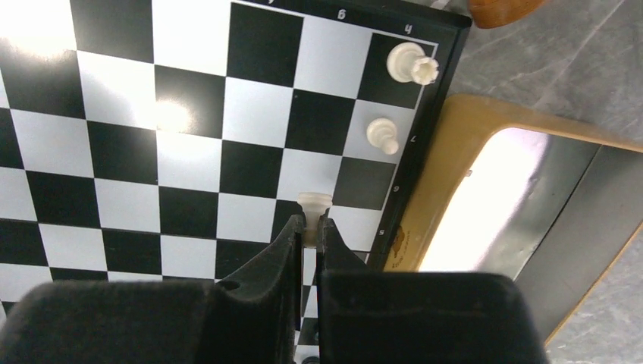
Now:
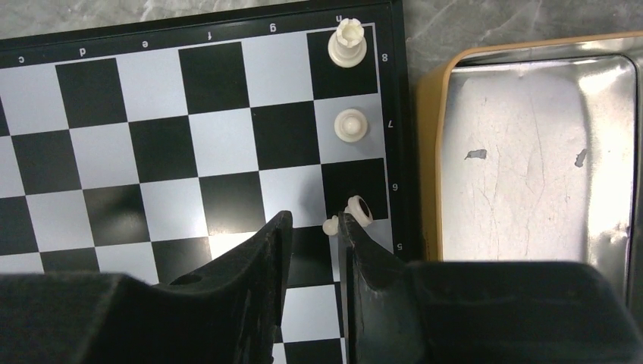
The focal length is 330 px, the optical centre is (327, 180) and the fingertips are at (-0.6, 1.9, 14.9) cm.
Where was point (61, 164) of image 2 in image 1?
[63, 86]
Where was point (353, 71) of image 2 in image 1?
[401, 84]
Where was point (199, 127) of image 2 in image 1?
[235, 92]
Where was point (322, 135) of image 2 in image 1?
[352, 132]
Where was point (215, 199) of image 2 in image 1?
[234, 162]
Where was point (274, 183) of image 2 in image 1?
[294, 163]
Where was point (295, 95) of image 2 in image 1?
[340, 89]
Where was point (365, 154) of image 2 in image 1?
[383, 157]
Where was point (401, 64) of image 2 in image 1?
[445, 87]
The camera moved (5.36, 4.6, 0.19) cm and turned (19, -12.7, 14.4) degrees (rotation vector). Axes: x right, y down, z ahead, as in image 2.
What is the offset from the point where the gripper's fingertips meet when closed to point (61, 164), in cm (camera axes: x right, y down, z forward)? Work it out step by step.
Match in image 1: (63, 86)
Lens distortion: small
Without the rotation = (63, 86) rotated by (-19, 12.7, -14.4) degrees = (167, 252)
Shift in x = 167 - 61 = 106 px
Pixels from centre = 167 - 327 = -160 px
Depth = (focal length * move right - pixels from centre * move ahead) / shift = (330 * 5.36 - (-160) * 0.19) / 106 = (1768.8 - (-30.4)) / 106 = 1799.2 / 106 = 17.0 cm
Right of the camera: about -13.9 cm
Down from the camera: about -0.8 cm
From the fingertips = (right, down, depth) - fingertips = (-13.9, -0.8, 17.0) - (-0.6, 1.9, 14.9) = (-13.3, -2.7, 2.1) cm
If I closed now, would that point be between the fingertips? no
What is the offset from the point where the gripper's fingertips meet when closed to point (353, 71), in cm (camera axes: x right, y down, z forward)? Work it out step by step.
Match in image 1: (401, 84)
Lens distortion: small
Without the rotation = (401, 84) rotated by (-19, 12.7, -14.4) degrees = (463, 168)
Shift in x = 463 - 353 = 110 px
Pixels from centre = 463 - 327 = 136 px
Depth = (focal length * move right - pixels from centre * move ahead) / shift = (330 * 5.36 - 136 * 0.19) / 110 = (1768.8 - 25.84) / 110 = 1742.96 / 110 = 15.8 cm
Right of the camera = (x - centre x) * depth / focal length = (353 - 327) * 15.8 / 330 = 1.2 cm
Down from the camera = (y - centre y) * depth / focal length = (71 - 180) * 15.8 / 330 = -5.2 cm
From the fingertips = (right, down, depth) - fingertips = (1.2, -5.2, 15.8) - (-0.6, 1.9, 14.9) = (1.8, -7.1, 0.9) cm
If I closed now, would that point be between the fingertips? no
